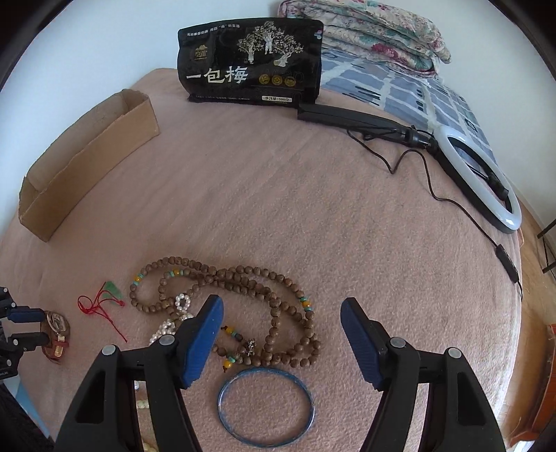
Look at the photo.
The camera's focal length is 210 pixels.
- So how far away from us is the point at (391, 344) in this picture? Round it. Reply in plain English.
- I'd say 7 cm.
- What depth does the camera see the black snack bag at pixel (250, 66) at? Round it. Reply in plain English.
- The depth is 24 cm.
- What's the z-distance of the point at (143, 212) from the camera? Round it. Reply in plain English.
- I'd estimate 19 cm.
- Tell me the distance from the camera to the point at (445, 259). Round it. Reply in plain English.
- I'd estimate 18 cm.
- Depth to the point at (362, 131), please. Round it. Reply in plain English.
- I'd say 26 cm.
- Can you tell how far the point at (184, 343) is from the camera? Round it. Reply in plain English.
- Depth: 7 cm.
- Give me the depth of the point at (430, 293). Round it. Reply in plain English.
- It's about 16 cm away.
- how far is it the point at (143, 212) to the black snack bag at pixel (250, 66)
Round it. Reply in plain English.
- Somewhere around 26 cm.
